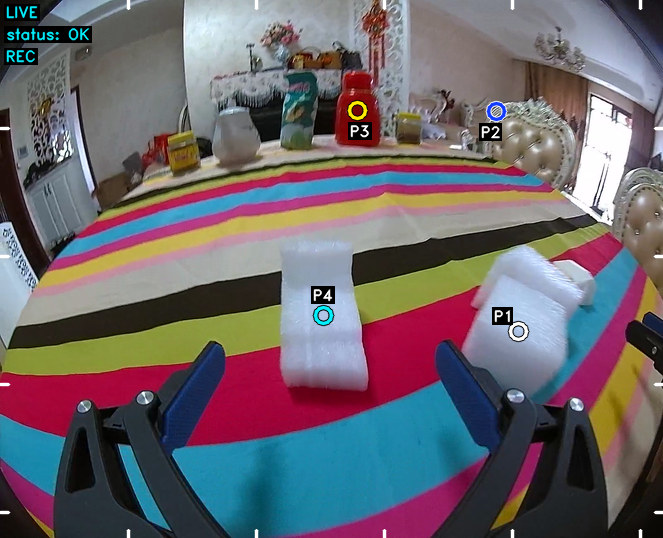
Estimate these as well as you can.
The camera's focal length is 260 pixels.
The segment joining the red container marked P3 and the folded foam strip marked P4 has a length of 67.7 centimeters.
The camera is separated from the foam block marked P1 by 12.2 centimeters.
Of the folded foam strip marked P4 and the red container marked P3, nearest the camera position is the folded foam strip.
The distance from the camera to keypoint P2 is 93.5 centimeters.
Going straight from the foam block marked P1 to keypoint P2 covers 142.5 centimeters.
